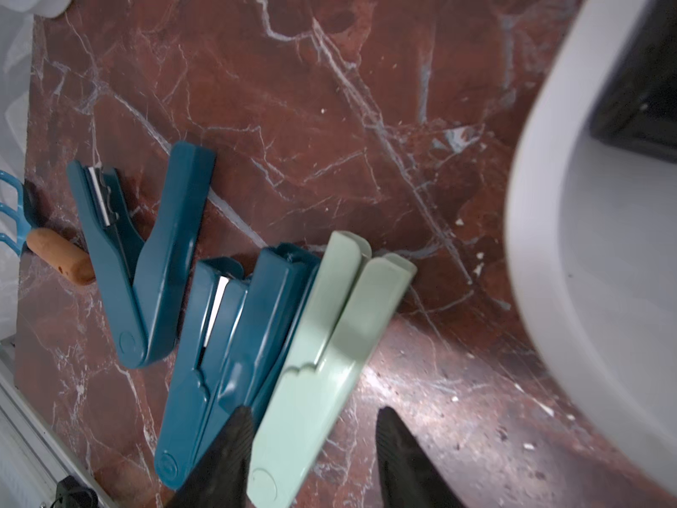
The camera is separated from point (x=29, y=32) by 27.9 centimeters.
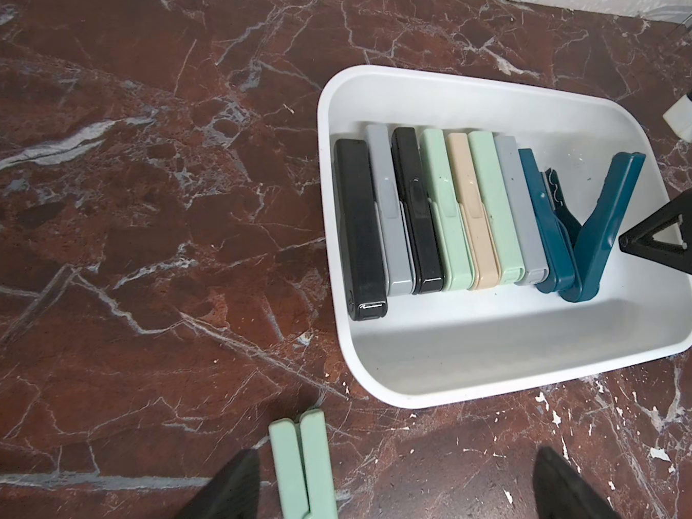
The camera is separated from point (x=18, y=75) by 30.6 centimeters.
